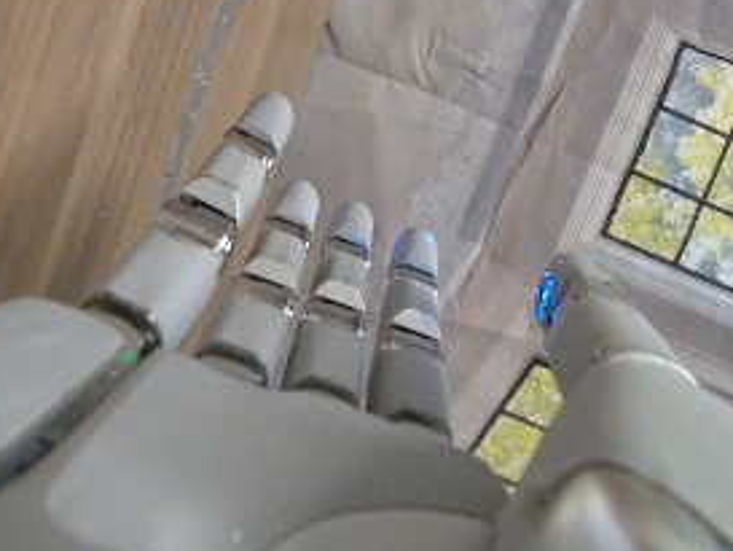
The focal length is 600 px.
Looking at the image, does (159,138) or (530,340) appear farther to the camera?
(530,340)

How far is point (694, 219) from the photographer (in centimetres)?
51.9

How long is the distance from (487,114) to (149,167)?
1.130ft

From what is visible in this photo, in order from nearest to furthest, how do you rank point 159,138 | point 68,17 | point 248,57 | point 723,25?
point 68,17, point 159,138, point 248,57, point 723,25

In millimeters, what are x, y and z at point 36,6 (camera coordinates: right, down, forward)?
(-82, -62, 145)

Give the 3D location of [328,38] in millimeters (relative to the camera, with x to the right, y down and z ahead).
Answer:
(-33, -194, 520)

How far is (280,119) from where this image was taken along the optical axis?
0.157m

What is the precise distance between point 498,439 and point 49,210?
1.478ft

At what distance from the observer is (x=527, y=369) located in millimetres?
537

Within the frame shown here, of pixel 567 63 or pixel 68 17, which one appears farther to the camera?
pixel 567 63

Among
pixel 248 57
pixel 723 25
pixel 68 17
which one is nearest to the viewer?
pixel 68 17

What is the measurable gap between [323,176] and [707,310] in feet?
1.170

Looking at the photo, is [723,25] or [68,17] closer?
[68,17]

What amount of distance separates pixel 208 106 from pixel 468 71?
0.291 metres

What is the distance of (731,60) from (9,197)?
0.552 metres

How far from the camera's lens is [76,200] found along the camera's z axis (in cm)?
19.8

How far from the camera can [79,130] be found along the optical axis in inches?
7.27

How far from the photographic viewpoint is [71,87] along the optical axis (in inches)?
6.80

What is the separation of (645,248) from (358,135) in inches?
10.54

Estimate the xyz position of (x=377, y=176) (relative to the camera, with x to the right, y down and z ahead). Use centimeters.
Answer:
(0.9, -8.2, 52.4)

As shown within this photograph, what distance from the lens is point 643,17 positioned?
1.641 ft

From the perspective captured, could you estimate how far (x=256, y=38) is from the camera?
0.334 metres

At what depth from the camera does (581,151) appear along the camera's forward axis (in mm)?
514
